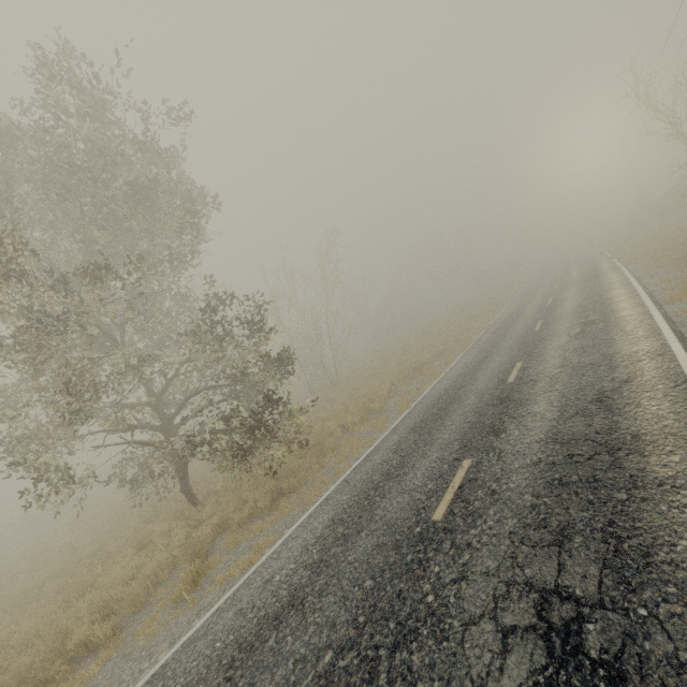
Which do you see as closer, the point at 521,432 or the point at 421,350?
the point at 521,432

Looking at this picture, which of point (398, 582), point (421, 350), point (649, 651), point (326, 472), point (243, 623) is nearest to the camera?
point (649, 651)

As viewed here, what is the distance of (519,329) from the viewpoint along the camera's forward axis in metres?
16.3

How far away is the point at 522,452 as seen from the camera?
6.24 meters

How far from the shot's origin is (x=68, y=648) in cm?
668

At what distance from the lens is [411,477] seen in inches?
284

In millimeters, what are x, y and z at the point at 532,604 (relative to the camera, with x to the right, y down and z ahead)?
(1946, 2684, 3527)

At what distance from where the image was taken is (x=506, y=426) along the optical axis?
7.46 metres

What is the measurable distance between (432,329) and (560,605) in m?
32.1

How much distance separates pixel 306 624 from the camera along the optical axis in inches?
182

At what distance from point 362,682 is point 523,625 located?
173 centimetres

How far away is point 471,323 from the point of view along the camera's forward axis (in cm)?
2617

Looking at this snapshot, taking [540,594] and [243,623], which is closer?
[540,594]

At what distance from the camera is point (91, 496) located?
28438 millimetres

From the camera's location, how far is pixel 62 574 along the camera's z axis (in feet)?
38.9

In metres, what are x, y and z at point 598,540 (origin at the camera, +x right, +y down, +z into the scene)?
(2.91, 2.25, 3.92)

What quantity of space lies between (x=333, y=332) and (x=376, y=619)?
22505 mm

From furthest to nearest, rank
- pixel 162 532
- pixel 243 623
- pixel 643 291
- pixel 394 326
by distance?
pixel 394 326, pixel 643 291, pixel 162 532, pixel 243 623

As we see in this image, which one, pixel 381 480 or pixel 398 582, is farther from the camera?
pixel 381 480

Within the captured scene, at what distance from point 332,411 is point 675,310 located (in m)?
13.6

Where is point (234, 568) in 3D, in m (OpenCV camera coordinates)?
(-2.36, 4.88, 7.45)
